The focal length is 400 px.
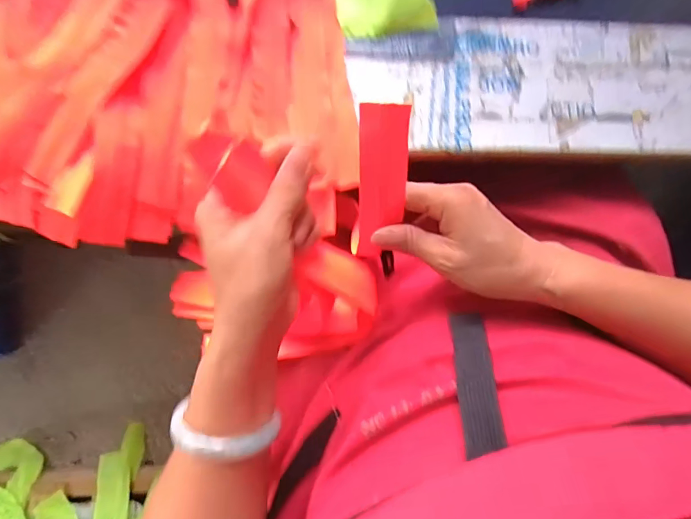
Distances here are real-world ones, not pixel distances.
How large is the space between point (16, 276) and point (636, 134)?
1.30 meters

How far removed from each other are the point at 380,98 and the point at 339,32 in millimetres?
71

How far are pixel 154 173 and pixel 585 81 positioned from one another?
0.41 m

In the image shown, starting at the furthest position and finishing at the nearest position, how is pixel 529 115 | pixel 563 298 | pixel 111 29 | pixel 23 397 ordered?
pixel 23 397
pixel 529 115
pixel 111 29
pixel 563 298

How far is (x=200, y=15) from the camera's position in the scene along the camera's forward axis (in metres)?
0.34

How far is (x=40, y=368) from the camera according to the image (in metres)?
1.13

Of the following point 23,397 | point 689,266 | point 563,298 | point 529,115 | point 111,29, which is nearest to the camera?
point 563,298

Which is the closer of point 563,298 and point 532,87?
point 563,298

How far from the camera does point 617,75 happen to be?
1.235 ft

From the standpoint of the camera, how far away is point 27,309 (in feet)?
3.56

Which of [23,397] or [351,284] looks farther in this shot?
[23,397]

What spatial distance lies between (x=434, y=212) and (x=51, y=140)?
1.055 feet

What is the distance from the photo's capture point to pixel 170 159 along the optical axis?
36.6 centimetres

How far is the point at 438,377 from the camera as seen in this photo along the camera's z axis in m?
0.27

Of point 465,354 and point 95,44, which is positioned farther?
point 95,44

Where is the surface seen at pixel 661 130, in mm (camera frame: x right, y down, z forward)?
(301, -122, 368)

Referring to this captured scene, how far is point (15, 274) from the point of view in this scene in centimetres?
104.8

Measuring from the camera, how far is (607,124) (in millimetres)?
372

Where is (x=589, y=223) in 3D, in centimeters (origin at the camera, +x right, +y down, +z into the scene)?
(26.5, -3.9, 42.4)

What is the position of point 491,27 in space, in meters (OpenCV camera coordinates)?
(0.141, -0.222, 0.380)

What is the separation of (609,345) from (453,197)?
153 millimetres

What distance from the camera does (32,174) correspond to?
0.36 m

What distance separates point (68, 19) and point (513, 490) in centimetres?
44.9
